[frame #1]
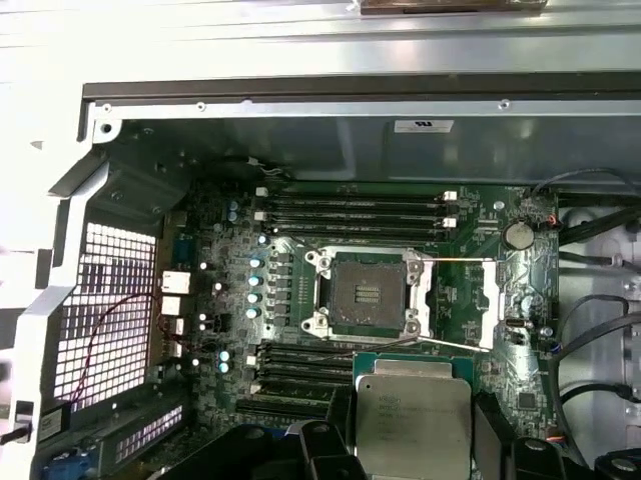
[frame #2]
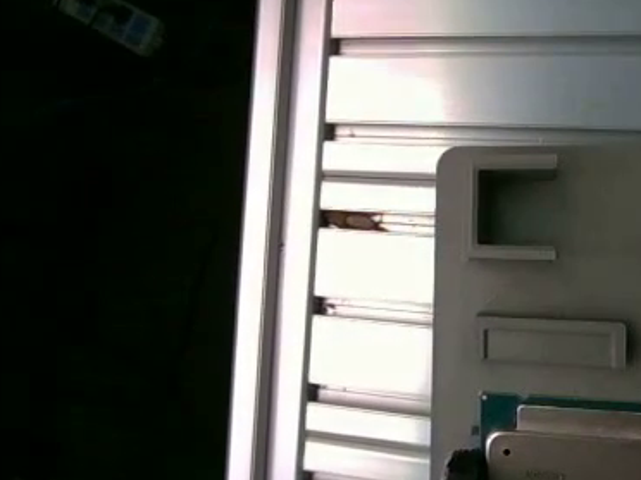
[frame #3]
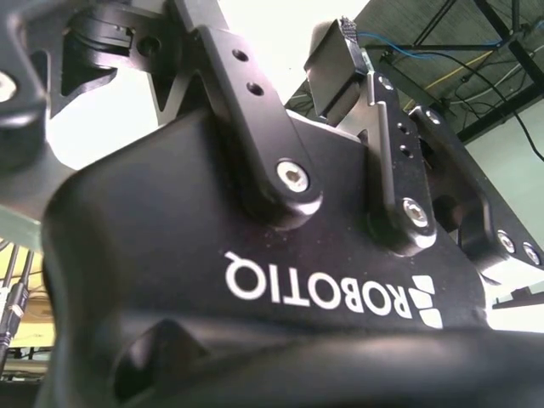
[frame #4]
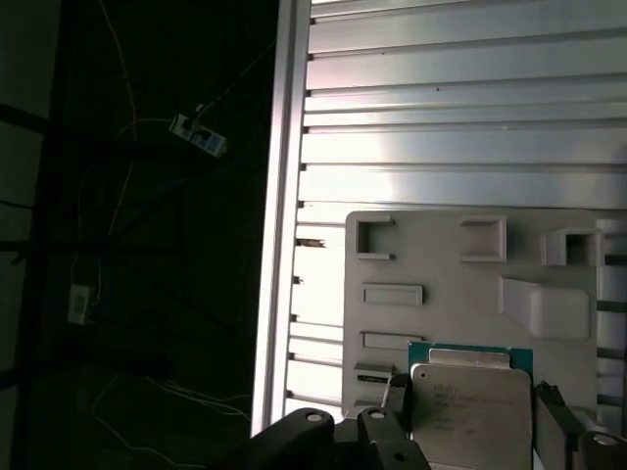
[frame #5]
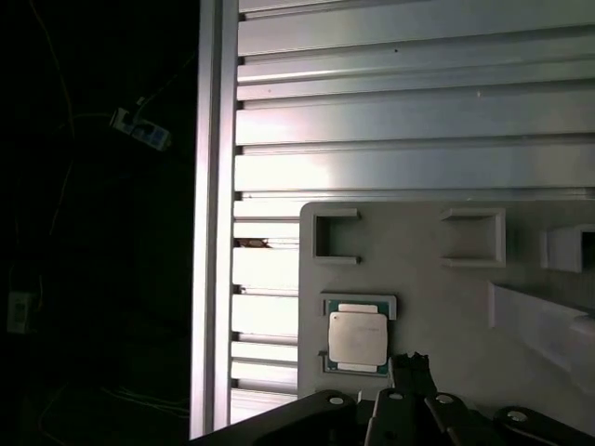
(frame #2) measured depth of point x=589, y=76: 26.9 centimetres
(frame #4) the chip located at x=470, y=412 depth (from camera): 15.4 centimetres
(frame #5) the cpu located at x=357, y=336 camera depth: 26.3 centimetres
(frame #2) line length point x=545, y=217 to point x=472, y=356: 6.1 centimetres
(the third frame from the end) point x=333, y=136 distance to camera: 10.6 centimetres
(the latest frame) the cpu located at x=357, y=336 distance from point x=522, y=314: 10.6 centimetres
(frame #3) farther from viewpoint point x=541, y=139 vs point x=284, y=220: point x=541, y=139
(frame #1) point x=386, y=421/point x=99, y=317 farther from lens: point x=99, y=317
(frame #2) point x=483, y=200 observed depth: 27.2 centimetres
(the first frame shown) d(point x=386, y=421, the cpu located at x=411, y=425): 0.9 centimetres
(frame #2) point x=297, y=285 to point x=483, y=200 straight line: 8.5 centimetres
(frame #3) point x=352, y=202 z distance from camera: 9.3 centimetres
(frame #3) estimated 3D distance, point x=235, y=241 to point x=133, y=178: 2.4 centimetres
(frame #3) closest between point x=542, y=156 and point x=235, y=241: point x=235, y=241
